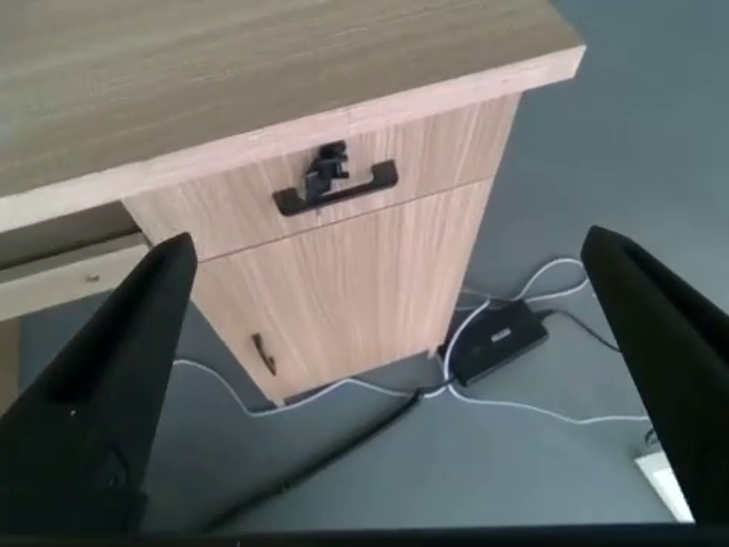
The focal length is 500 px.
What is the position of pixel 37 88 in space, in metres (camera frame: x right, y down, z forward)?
(-0.246, -0.139, 0.360)

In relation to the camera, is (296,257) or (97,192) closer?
(97,192)

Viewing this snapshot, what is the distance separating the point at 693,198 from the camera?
4.100 ft

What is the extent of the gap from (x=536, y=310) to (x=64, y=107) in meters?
0.96

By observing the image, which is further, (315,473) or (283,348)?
(315,473)

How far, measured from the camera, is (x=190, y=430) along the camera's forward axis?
93.3 centimetres

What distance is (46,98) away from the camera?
0.35 m

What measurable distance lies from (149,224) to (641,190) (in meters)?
1.24

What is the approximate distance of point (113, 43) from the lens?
1.258ft

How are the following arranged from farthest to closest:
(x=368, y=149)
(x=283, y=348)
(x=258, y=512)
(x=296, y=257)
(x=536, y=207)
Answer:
(x=536, y=207)
(x=258, y=512)
(x=283, y=348)
(x=296, y=257)
(x=368, y=149)

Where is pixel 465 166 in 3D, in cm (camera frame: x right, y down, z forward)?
(9.5, -10.2, 47.2)

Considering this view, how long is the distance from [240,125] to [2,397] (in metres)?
0.89

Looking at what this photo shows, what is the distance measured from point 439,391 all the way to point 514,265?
0.37 metres

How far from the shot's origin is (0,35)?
15.33 inches

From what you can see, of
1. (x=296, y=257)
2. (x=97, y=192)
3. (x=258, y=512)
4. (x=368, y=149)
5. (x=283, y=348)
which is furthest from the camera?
(x=258, y=512)

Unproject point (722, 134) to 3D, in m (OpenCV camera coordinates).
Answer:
(0.948, -0.369, 1.332)

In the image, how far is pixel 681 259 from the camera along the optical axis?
1185mm

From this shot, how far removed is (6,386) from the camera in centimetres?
93.2

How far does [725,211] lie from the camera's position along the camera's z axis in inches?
48.65

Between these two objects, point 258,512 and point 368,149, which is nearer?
point 368,149

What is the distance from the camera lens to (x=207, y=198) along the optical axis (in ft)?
1.27

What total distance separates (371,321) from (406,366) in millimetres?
298

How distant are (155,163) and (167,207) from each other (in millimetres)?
57
